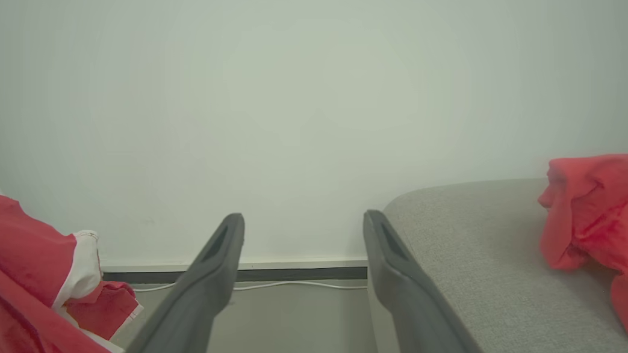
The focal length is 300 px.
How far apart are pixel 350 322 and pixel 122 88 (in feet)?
2.406

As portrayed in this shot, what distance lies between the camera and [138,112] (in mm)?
639

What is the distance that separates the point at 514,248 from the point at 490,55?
1.334 feet

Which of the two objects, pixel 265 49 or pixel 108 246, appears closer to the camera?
pixel 265 49

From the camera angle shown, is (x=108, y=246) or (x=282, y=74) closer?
(x=282, y=74)

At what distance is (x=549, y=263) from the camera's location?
0.289m

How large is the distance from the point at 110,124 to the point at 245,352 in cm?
59.7

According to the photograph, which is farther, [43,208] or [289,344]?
[43,208]

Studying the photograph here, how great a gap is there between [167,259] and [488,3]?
3.123 feet

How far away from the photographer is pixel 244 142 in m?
0.666

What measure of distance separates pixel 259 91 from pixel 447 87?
0.376 metres

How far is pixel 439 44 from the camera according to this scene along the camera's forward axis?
1.891 feet

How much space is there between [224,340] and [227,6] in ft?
2.313

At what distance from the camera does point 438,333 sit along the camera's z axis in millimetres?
62

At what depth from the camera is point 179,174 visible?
2.300 ft

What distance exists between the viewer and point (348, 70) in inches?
23.56

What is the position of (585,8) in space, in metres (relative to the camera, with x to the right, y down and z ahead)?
(0.481, -0.298, 0.540)

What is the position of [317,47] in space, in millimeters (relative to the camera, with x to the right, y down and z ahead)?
(5, -247, 582)

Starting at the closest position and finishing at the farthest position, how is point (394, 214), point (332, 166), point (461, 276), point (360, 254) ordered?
point (461, 276) < point (394, 214) < point (332, 166) < point (360, 254)

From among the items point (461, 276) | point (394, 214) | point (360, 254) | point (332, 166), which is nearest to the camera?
point (461, 276)

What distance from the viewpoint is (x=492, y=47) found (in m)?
0.576

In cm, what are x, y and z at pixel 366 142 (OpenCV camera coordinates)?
(11.2, -7.4, 66.2)

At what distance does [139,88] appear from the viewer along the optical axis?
617mm
